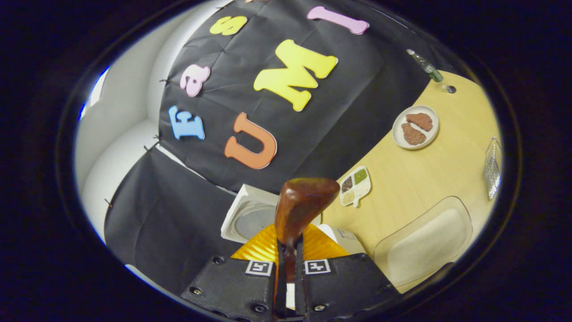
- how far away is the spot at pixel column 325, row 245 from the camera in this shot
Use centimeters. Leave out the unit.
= 8.9
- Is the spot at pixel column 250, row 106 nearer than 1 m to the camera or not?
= yes
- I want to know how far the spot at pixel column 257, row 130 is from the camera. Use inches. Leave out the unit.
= 27.7
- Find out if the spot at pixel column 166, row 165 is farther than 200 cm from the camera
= no
